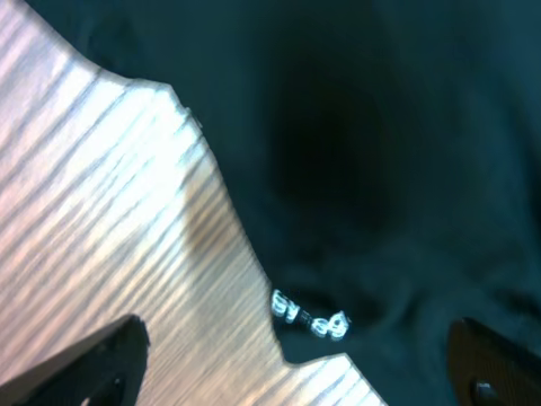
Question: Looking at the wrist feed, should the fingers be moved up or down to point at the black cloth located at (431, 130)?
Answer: Up from the camera's view.

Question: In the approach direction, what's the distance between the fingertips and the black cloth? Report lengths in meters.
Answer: Around 0.077 meters to go.

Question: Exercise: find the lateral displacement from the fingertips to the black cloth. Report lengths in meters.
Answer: Just about 0.055 meters to the right.

